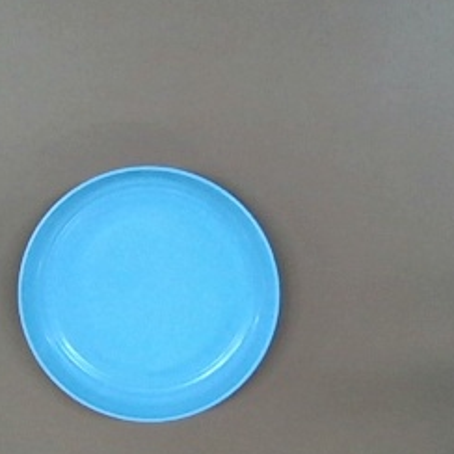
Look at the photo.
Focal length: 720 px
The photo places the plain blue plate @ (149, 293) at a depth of 22.0 inches.
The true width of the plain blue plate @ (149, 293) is 7.8 inches.
